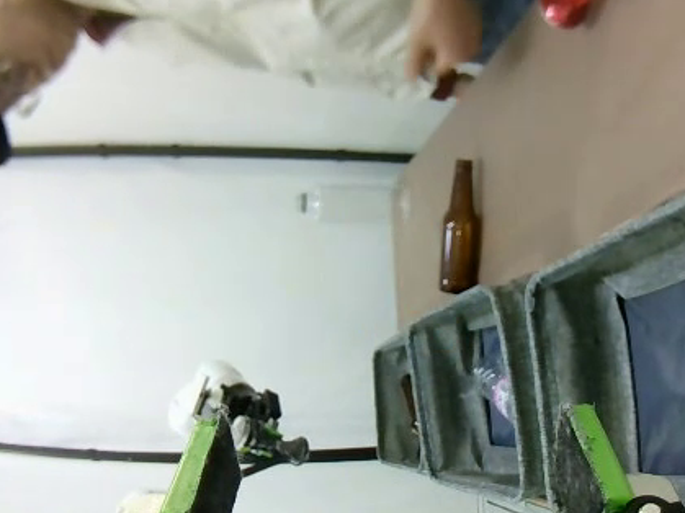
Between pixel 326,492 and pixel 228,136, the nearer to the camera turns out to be pixel 326,492.
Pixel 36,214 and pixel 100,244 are 25cm apart.
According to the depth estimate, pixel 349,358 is 160cm from the camera.
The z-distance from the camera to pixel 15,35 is 66cm.
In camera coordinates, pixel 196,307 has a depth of 161cm.
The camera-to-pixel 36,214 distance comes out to 166cm.
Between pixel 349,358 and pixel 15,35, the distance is 119cm.
